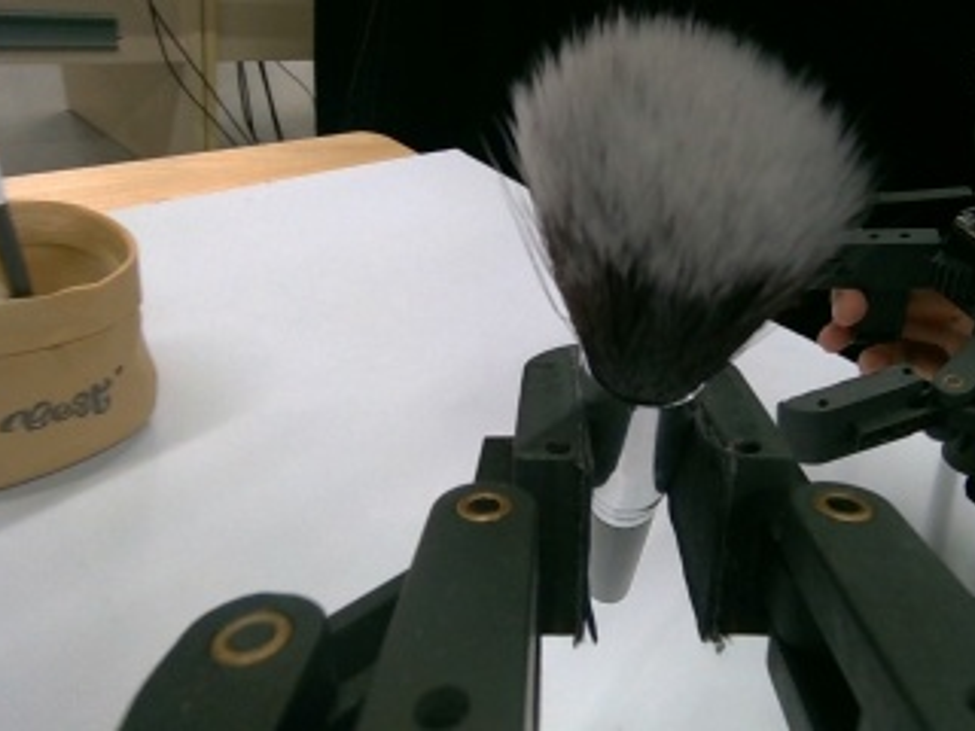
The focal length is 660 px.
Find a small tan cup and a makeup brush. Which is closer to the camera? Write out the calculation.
Small tan cup: pixel (35, 382), depth ≈ 21.4 cm
Makeup brush: pixel (693, 172), depth ≈ 6.6 cm
Compare the depths: 6.6 < 21.4
Closer to the camera: makeup brush
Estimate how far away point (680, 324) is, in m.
0.072
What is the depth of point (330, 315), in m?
0.363
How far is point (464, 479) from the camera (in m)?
0.295
